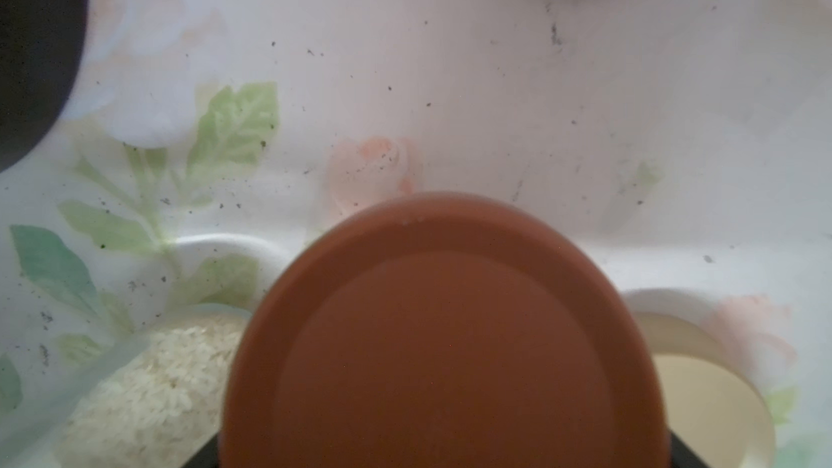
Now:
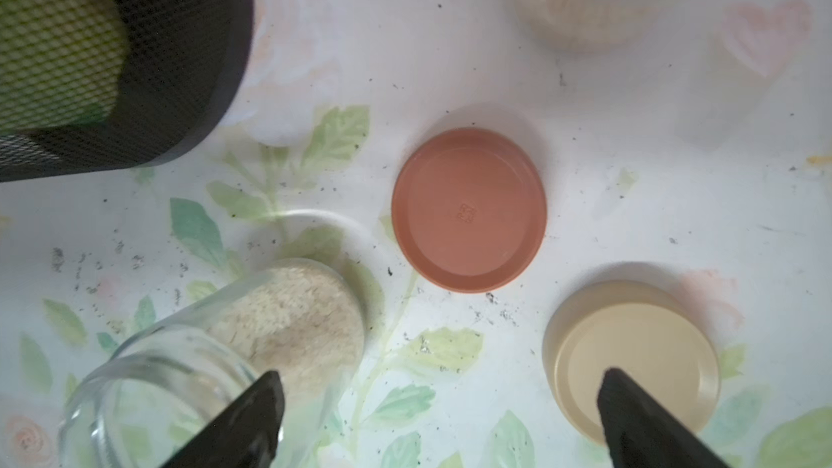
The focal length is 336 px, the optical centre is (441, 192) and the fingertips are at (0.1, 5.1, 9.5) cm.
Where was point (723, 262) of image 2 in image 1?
[774, 284]
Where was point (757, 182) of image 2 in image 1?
[828, 176]
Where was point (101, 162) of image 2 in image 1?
out of view
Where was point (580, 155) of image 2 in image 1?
[581, 146]
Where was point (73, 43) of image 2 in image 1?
out of view
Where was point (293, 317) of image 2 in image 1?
[196, 397]
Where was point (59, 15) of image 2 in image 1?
out of view
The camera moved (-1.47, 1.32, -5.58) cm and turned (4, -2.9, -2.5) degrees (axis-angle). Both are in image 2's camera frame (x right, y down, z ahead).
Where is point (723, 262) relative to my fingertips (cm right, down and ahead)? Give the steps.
Match in image 1: (774, 284)
Lens distortion: small
Corrected for the turn = (774, 284) rotated by (-4, 2.9, 2.5) degrees = (813, 332)
Shift in x = 813 - 723 = 90 px
Pixels from centre = 813 - 441 = 372 px
Depth = (focal length * move right - pixels from centre * move ahead) / shift = (336 * (-1.47) - 372 * (-5.58)) / 90 = (-493.92 - (-2075.76)) / 90 = 1581.84 / 90 = 17.6 cm
Right of the camera ~ 14.8 cm
Down from the camera ~ 3.4 cm
From the fingertips = (right, down, depth) - fingertips = (14.8, 3.4, 17.6) - (0.1, 5.1, 9.5) = (14.7, -1.7, 8.1) cm
Between the fingers? no
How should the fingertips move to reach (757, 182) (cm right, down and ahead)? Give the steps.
Match in image 1: (828, 176)
Lens distortion: small
Corrected for the turn = (828, 176) rotated by (-4, 2.9, 2.5) degrees = (870, 218)
Shift in x = 870 - 757 = 113 px
Pixels from centre = 870 - 441 = 429 px
Depth = (focal length * move right - pixels from centre * move ahead) / shift = (336 * (-1.47) - 429 * (-5.58)) / 113 = (-493.92 - (-2393.82)) / 113 = 1899.9 / 113 = 16.8 cm
Right of the camera = (x - centre x) * depth / focal length = (757 - 441) * 16.8 / 336 = 15.8 cm
Down from the camera = (y - centre y) * depth / focal length = (182 - 192) * 16.8 / 336 = -0.5 cm
From the fingertips = (right, down, depth) - fingertips = (15.8, -0.5, 16.8) - (0.1, 5.1, 9.5) = (15.7, -5.6, 7.3) cm
Between the fingers? no
